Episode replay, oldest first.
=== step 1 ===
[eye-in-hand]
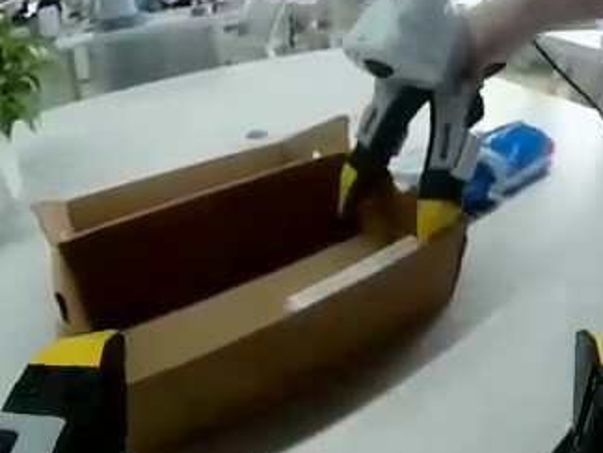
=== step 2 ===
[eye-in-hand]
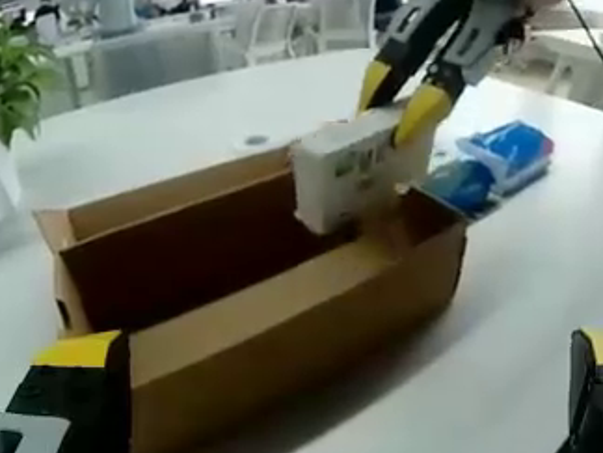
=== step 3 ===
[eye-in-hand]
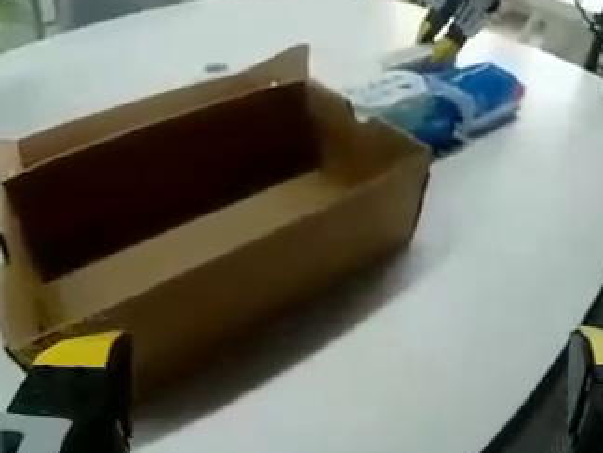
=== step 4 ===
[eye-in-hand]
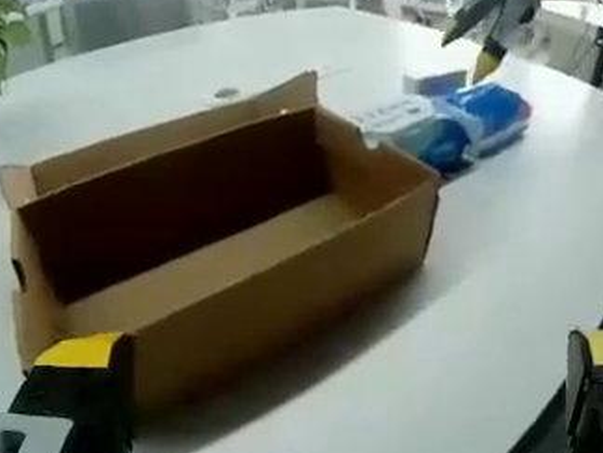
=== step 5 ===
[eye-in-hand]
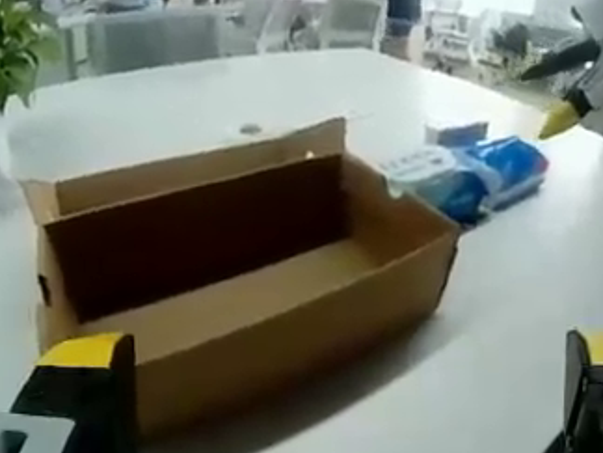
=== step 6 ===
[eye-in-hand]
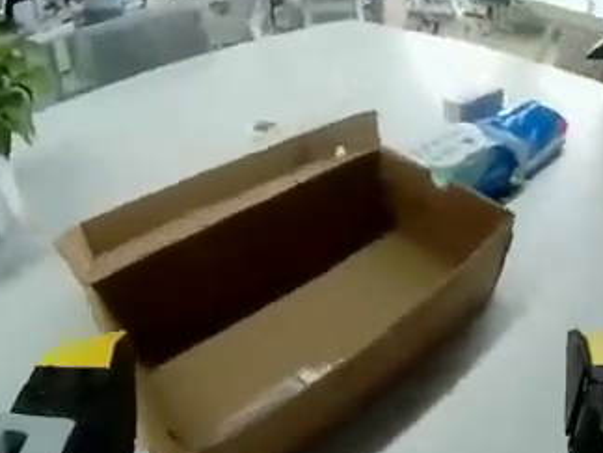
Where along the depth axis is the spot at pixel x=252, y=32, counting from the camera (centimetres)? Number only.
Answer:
248.6
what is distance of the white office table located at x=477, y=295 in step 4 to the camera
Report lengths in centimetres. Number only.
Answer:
29.4
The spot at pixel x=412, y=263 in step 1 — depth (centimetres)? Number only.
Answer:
25.8
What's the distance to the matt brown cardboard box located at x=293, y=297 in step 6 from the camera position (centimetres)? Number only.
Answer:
35.2
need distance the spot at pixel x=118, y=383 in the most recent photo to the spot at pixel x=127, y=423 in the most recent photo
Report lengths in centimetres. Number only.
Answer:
1.1
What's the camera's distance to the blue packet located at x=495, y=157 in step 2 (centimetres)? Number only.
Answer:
43.0
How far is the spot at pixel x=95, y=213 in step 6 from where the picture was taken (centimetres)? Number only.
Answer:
48.6
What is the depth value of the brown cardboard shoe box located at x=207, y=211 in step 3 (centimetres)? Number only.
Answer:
34.6
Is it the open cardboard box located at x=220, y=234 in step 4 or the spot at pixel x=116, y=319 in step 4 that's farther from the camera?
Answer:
open cardboard box located at x=220, y=234 in step 4
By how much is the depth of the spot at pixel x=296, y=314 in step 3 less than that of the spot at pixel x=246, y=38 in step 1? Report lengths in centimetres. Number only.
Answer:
229.4
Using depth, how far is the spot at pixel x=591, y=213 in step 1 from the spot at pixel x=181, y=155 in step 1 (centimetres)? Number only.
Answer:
60.1
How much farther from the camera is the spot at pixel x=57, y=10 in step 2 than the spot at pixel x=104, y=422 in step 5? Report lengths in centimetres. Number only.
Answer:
402.5
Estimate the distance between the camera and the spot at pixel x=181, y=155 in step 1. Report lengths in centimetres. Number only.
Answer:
60.5
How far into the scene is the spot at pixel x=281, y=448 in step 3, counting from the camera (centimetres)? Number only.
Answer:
20.4
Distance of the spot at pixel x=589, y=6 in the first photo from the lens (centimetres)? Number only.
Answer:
20.0
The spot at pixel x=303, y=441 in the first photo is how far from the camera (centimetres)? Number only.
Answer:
23.7
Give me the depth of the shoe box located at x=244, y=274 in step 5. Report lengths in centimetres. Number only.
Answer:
36.3
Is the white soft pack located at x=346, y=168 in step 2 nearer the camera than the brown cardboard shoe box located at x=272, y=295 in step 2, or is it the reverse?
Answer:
white soft pack
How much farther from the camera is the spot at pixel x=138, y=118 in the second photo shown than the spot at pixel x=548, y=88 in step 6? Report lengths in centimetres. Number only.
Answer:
15.5
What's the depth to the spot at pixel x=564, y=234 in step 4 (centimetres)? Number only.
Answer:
33.6
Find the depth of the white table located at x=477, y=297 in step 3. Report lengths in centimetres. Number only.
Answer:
27.6
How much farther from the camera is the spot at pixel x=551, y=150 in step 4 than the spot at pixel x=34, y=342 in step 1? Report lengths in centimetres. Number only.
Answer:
16.0
